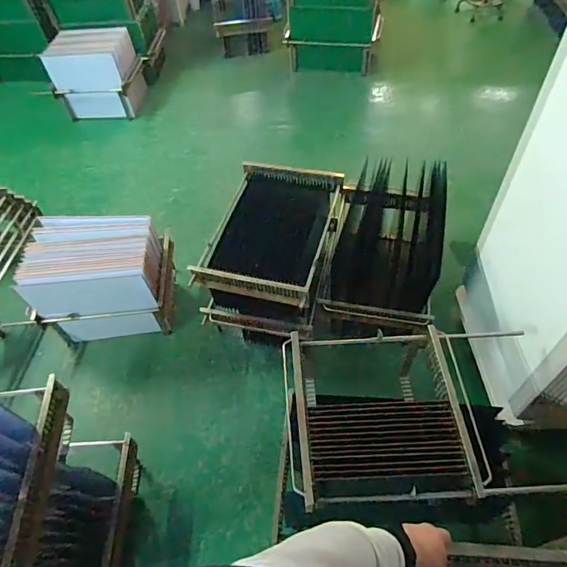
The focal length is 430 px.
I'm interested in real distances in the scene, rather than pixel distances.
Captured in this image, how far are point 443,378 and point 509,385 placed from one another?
0.557 metres

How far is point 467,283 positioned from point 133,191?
1.775m

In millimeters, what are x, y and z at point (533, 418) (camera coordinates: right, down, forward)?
(785, 423, 1362)

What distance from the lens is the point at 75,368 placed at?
185.5cm

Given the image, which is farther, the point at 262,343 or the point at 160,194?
the point at 160,194

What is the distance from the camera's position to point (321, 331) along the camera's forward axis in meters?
1.697

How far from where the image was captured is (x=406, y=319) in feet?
5.324

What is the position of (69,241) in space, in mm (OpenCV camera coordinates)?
(-808, -157, 1641)

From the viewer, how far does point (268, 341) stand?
176.3 centimetres

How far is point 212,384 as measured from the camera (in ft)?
5.683

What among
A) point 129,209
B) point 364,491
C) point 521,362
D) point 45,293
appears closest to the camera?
point 364,491

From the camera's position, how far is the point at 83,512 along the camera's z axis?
1.129 metres

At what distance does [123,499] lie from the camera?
1295 mm

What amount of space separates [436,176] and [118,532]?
66.74 inches

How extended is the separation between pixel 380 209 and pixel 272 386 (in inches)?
32.35

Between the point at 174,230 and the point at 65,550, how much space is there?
155.5 cm

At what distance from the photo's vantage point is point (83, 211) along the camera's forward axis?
96.45 inches

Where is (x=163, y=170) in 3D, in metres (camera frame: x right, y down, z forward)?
(-0.682, -0.643, 2.479)

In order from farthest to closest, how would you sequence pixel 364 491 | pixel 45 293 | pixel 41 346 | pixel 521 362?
pixel 41 346 > pixel 45 293 > pixel 521 362 > pixel 364 491

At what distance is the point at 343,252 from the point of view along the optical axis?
176.4cm

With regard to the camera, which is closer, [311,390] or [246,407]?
[311,390]

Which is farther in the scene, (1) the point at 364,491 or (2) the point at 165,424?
(2) the point at 165,424

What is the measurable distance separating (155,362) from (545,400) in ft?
4.721
